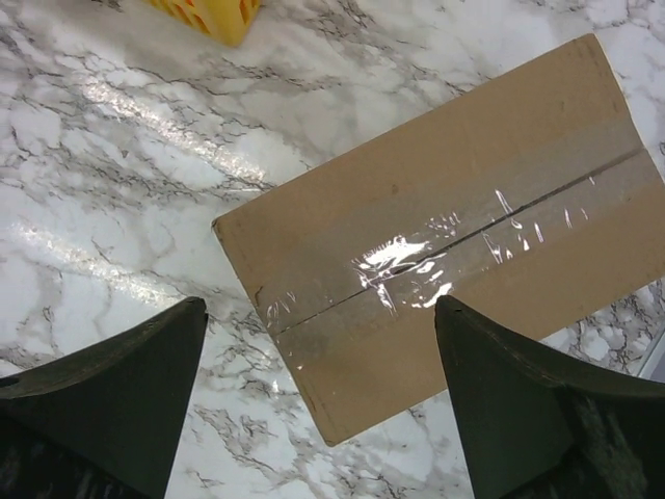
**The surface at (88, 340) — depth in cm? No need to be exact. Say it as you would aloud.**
Thirty-five centimetres

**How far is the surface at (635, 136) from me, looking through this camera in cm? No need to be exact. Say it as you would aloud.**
Twenty-six centimetres

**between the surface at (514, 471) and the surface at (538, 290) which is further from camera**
The surface at (538, 290)

